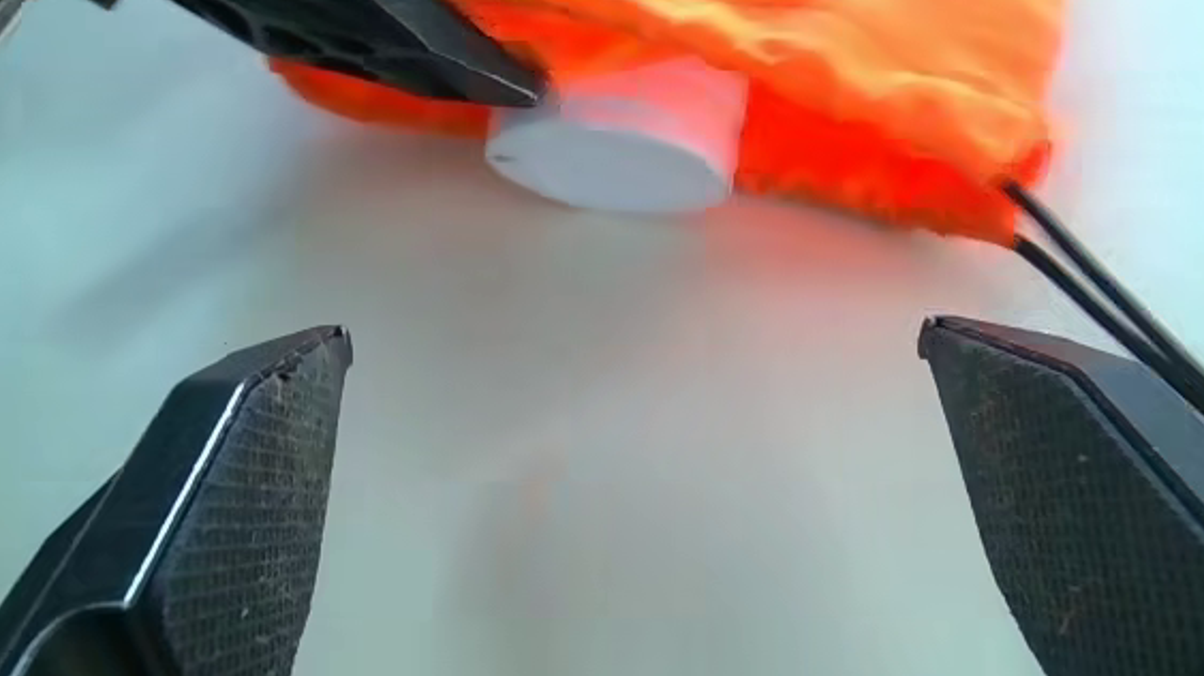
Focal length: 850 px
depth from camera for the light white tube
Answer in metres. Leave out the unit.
0.136
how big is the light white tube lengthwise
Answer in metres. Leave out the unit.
0.042
